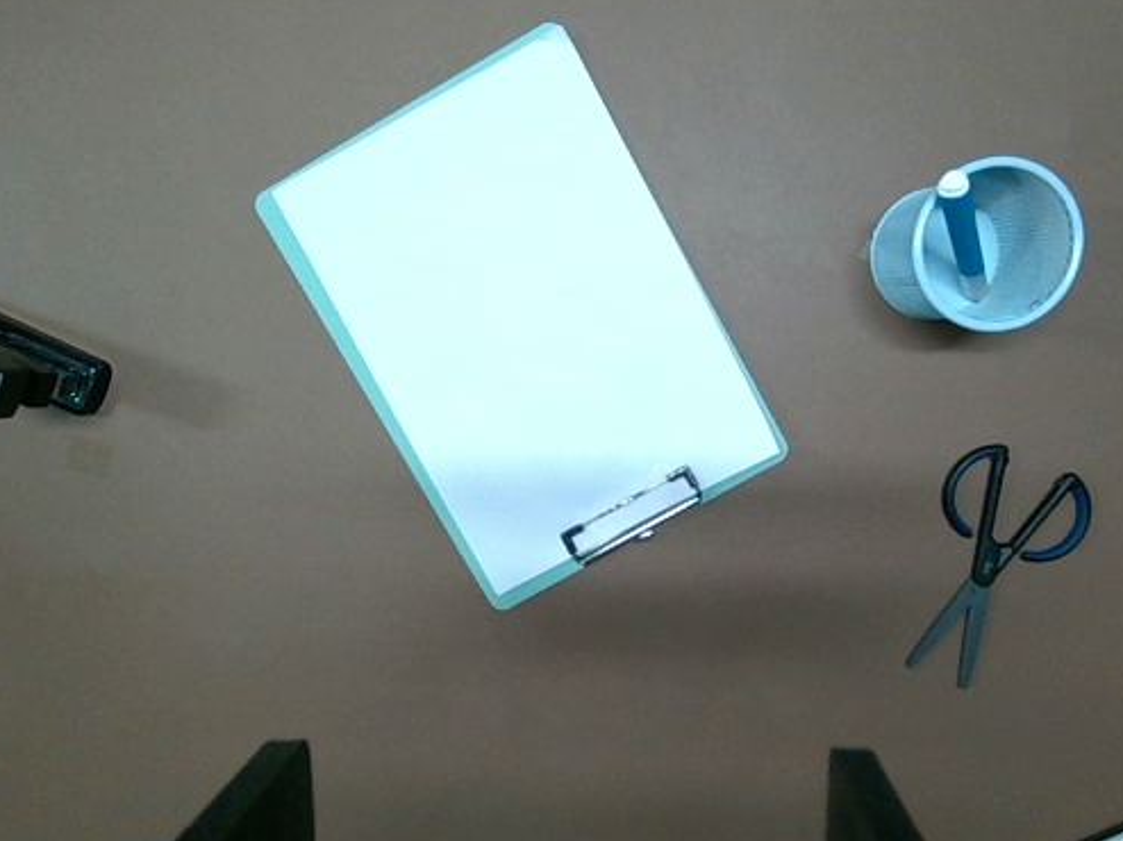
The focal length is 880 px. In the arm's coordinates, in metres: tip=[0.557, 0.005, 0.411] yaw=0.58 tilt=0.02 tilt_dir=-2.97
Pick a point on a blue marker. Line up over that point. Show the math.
Blue marker: at (955, 201)
Going straight down, the gripper lands at: (625, 473)
Offset right in the image ≈ 0.171 m
Offset up in the image ≈ 0.151 m
Image right, in the arm's axes = (cos(yaw), sin(yaw)) = (cos(0.58), sin(0.58)) = (0.836, 0.548)
Image up, in the arm's axes = (-sin(yaw), cos(yaw)) = (-0.548, 0.836)
Move = offset right × image right + offset up × image up = 0.171 × (0.836, 0.548) + 0.151 × (-0.548, 0.836) = (0.060, 0.220) m
Goal = tip + move = (0.557, 0.005) + (0.060, 0.220) = (0.617, 0.225) m
Distance to move = √(0.060² + 0.220²) = 0.228 m
Lined up to begin with (within 0.02 m)? 0.228 ≥ 0.02, so no
